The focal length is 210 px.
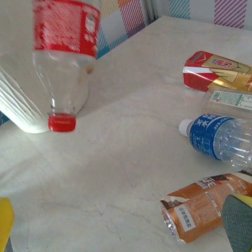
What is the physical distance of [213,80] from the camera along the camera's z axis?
1.297 feet

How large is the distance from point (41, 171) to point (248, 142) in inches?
14.77

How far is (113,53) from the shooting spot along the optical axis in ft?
2.204

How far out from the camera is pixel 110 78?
0.581 meters

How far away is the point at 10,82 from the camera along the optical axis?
0.387 meters

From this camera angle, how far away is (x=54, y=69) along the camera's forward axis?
0.659 ft

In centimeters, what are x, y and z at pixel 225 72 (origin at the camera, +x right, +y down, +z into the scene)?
(17.3, -9.4, 38.1)

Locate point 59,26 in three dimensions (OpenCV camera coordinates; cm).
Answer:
(-5.9, -8.8, 18.4)

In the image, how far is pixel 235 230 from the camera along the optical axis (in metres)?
0.086

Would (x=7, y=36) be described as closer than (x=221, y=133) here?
No

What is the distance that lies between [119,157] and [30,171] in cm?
19.8

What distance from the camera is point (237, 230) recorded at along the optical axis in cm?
8.5

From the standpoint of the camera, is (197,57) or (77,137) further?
(77,137)

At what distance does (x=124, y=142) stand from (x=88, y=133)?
9.3cm

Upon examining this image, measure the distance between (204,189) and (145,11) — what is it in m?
0.719

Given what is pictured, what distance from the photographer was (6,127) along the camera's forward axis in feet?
1.879

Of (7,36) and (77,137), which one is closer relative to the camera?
(7,36)
